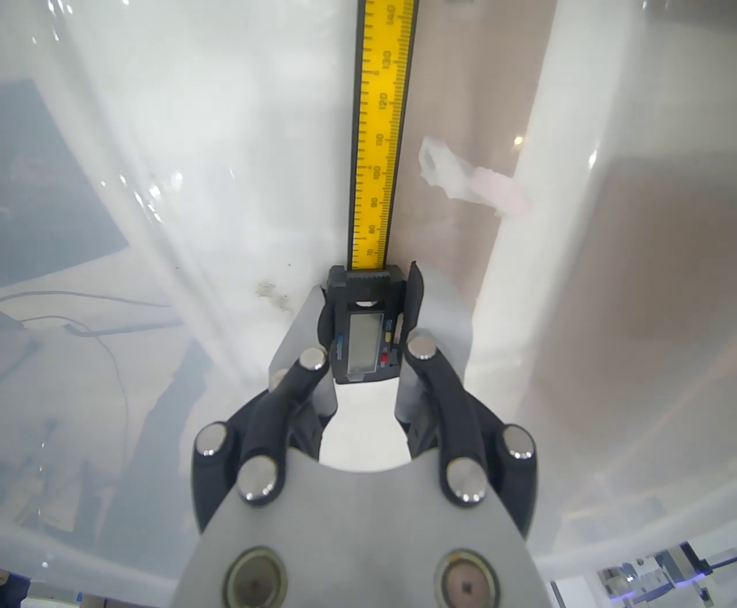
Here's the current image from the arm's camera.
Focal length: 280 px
How far into the scene is the surface at column 289, row 273, counting from the camera? A rough figure will do. Reply in plain English.

Estimated at 5 inches.

what depth is the surface at column 592, row 346 at
A rough figure will do. Reply in plain English.

5 inches or so.

Tell me the distance between the camera and the surface at column 133, row 75. A rough figure will do. Reply in plain English.

Maybe 3 inches.

How far from the camera would you say the surface at column 91, row 296 is? A rough figure will do. Reply in plain English.

Estimated at 5 inches.

